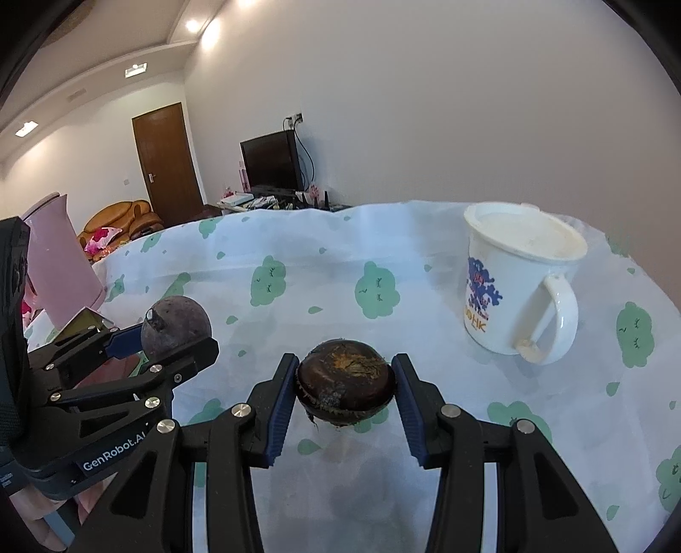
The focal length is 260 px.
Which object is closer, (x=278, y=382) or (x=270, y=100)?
(x=278, y=382)

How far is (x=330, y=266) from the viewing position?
0.28 m

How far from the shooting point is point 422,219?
0.888ft

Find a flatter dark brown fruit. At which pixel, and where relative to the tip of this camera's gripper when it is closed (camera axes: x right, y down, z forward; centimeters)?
(345, 383), offset (-0.1, -0.1, -3.0)

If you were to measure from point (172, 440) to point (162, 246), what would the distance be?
1.251 ft

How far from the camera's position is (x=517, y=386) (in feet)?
0.49

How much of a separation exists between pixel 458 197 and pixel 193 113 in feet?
12.56

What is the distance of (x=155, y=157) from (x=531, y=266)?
15.051 feet

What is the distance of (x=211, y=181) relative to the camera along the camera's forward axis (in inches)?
123.47

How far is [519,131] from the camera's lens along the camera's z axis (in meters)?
0.68

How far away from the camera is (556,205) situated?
0.72 m

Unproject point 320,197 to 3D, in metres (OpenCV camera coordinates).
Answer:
(-0.141, -0.583, 1.510)

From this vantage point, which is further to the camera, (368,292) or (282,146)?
(282,146)

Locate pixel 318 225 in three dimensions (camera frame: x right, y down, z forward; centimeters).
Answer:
(-3.0, -7.8, 29.5)

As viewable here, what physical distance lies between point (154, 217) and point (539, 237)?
369.5 centimetres

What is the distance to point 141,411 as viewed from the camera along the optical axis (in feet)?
0.23

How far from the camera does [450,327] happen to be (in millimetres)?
209

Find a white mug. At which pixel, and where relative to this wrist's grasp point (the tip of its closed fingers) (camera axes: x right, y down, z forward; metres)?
(519, 280), offset (0.106, -0.044, 0.004)

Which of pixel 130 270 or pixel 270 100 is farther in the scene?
pixel 270 100

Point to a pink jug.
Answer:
[55,259]
